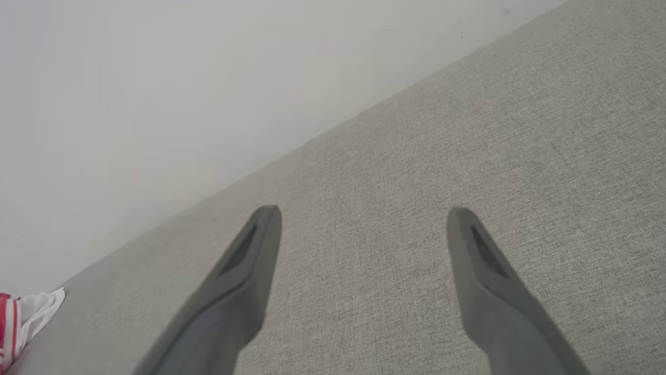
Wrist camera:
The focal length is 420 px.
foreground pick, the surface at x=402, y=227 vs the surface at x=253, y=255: surface at x=253, y=255
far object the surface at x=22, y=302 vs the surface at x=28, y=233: surface at x=28, y=233
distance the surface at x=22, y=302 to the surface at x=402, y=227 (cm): 53
